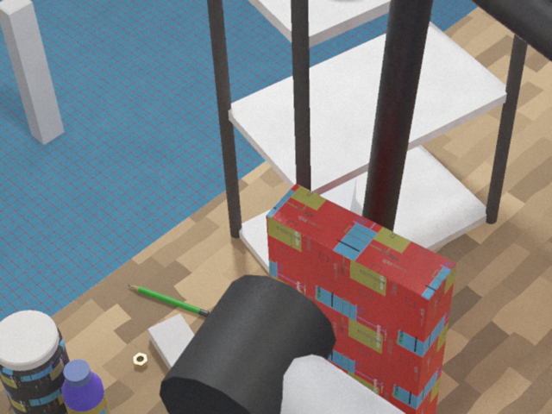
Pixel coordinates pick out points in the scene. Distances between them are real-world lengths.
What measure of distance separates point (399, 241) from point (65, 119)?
6.623 ft

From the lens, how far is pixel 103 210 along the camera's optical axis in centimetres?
280.1

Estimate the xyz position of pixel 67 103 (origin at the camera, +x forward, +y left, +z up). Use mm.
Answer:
(3068, 577, 285)

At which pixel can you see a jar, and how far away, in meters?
[33,363], 1.267 meters

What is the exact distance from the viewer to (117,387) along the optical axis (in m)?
1.401

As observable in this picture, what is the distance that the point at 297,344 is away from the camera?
0.914 meters

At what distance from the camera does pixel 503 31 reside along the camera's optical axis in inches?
72.28

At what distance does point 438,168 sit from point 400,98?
20.36 inches

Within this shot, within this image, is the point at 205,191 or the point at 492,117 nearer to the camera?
the point at 492,117

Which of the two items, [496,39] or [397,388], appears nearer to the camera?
[397,388]

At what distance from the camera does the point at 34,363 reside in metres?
1.268

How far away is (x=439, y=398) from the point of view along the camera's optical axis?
4.507 feet

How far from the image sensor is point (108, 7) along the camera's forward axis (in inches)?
131.77

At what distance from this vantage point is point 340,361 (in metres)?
1.292

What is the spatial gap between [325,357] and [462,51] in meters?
0.623

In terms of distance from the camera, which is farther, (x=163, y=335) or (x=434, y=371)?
(x=163, y=335)

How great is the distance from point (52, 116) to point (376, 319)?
1905 millimetres

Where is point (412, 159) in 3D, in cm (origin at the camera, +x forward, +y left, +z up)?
(162.7, -20.1, 6.9)

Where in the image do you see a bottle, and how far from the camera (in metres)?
[83, 390], 1.276 metres
